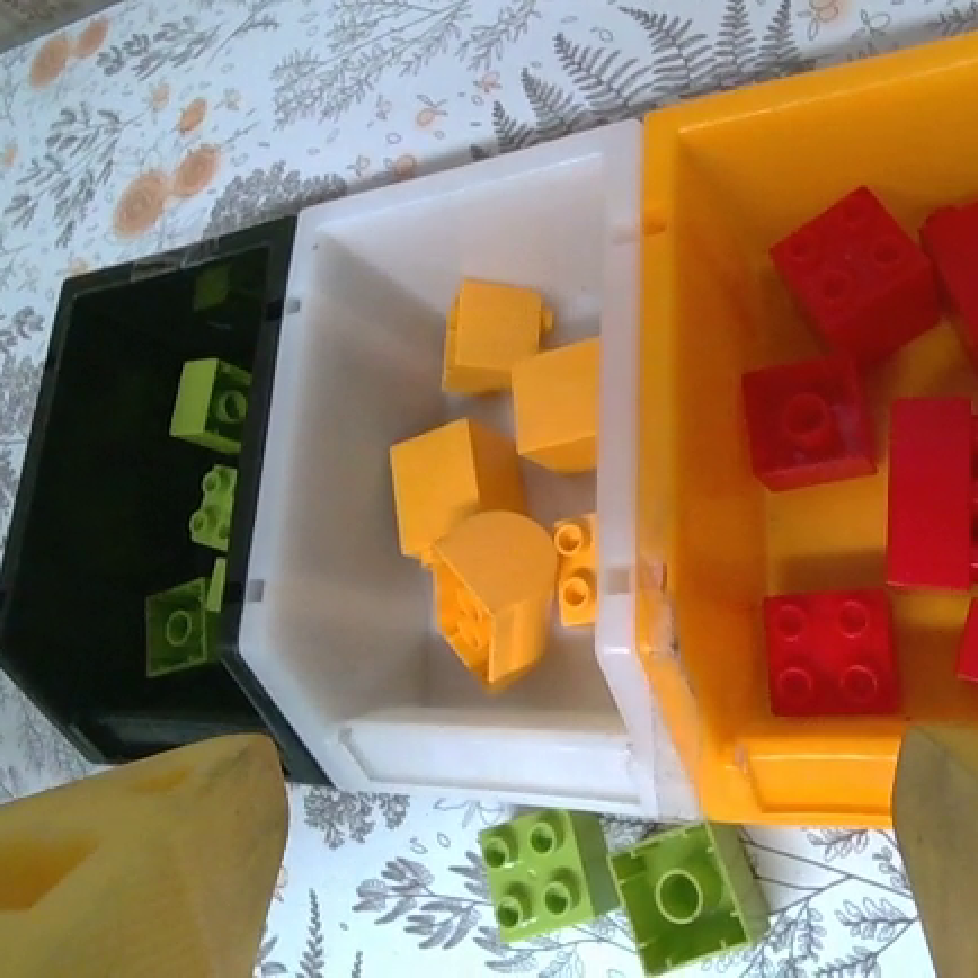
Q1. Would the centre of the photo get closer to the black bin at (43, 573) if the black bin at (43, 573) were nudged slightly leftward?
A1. no

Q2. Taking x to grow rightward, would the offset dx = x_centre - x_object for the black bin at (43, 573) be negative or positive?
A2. positive

